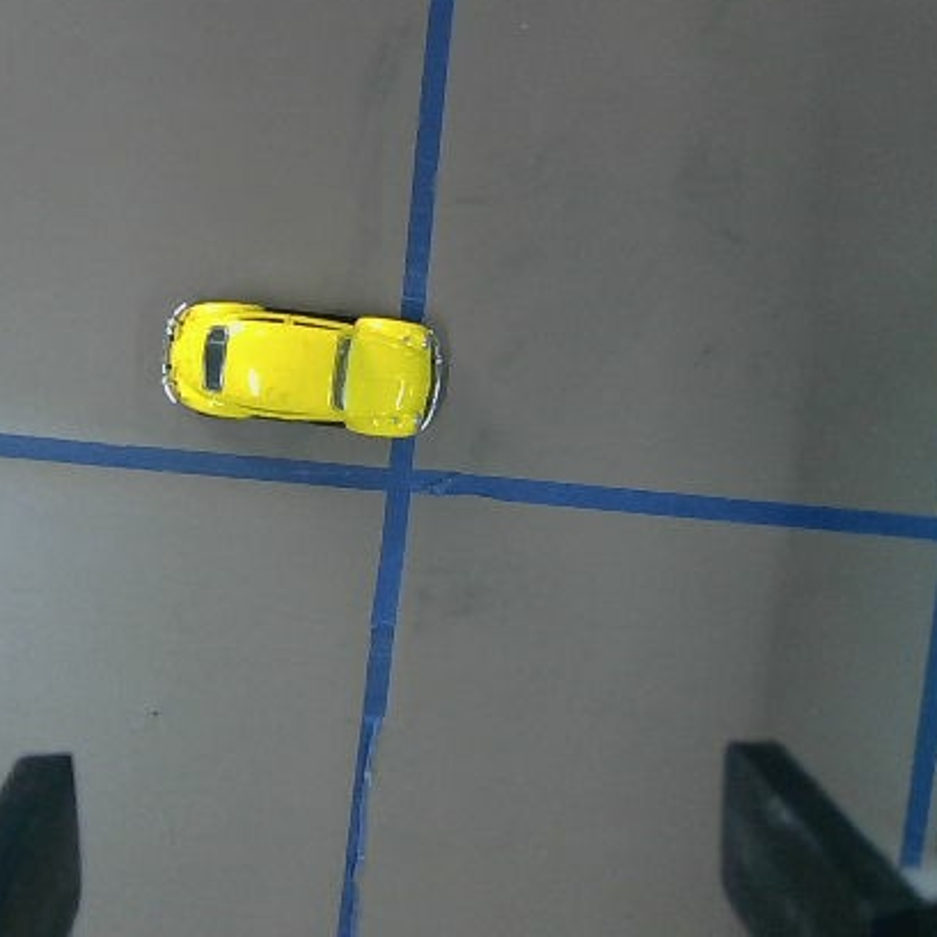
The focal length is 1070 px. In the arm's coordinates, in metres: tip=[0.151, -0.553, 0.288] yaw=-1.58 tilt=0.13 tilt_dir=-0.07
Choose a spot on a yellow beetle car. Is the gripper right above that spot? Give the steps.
Yellow beetle car: at (234, 358)
Spot straight below the gripper: (341, 533)
Error right in the image ≈ -0.041 m
Error up in the image ≈ 0.074 m
Image right, in the arm's axes = (cos(yaw), sin(yaw)) = (cos(-1.58), sin(-1.58)) = (-0.009, -1.000)
Image up, in the arm's axes = (-sin(yaw), cos(yaw)) = (1.000, -0.009)
Move = error right × image right + error up × image up = -0.041 × (-0.009, -1.000) + 0.074 × (1.000, -0.009) = (0.074, 0.040) m
Target = tip + move = (0.151, -0.553) + (0.074, 0.040) = (0.225, -0.513) m
Distance to move = √(0.074² + 0.040²) = 0.084 m
Lined up (within 0.02 m)? 0.084 ≥ 0.02, so no
